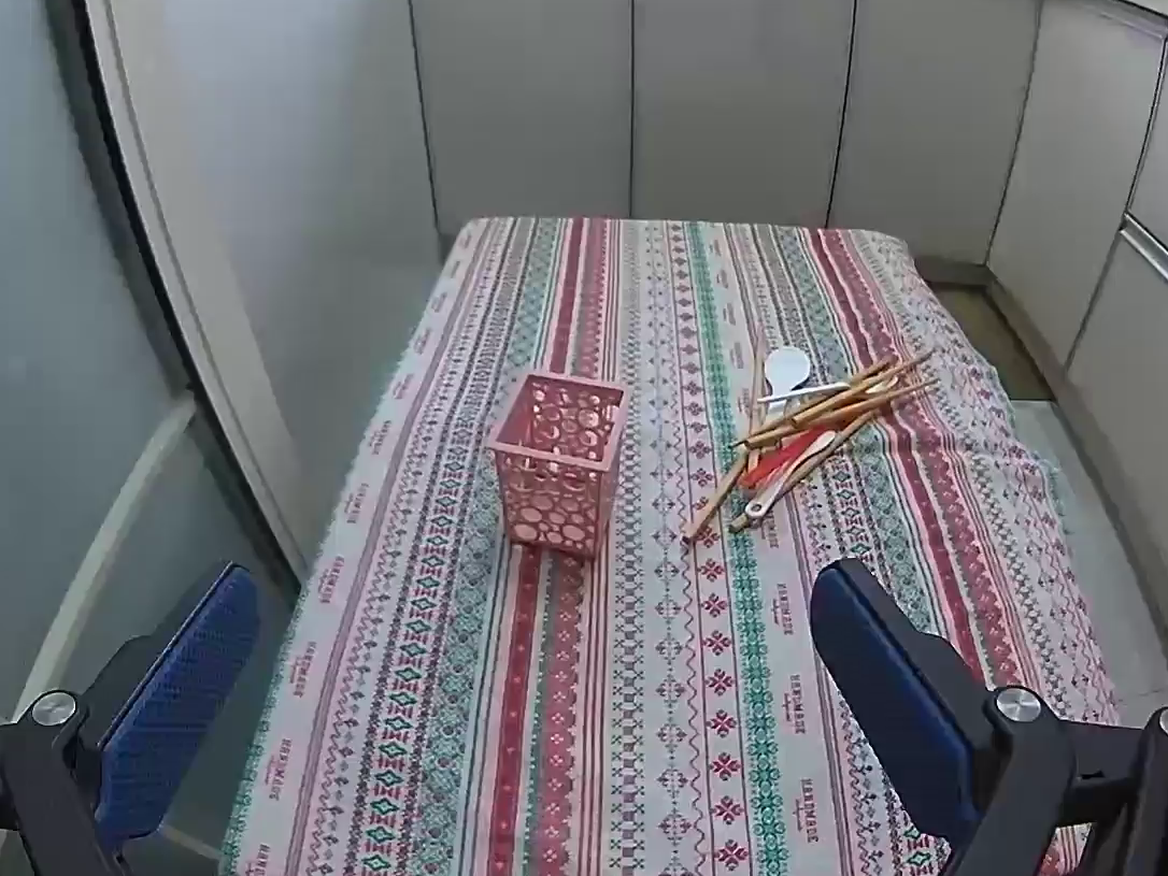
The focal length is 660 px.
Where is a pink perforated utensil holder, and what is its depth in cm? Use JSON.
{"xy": [557, 471], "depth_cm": 39.6}
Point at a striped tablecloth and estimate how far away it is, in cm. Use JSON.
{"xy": [646, 705], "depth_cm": 35.8}
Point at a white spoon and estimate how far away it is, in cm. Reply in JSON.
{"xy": [788, 369], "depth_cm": 59.3}
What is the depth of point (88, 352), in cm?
31.0
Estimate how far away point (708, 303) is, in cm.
68.9
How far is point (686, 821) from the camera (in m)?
0.297
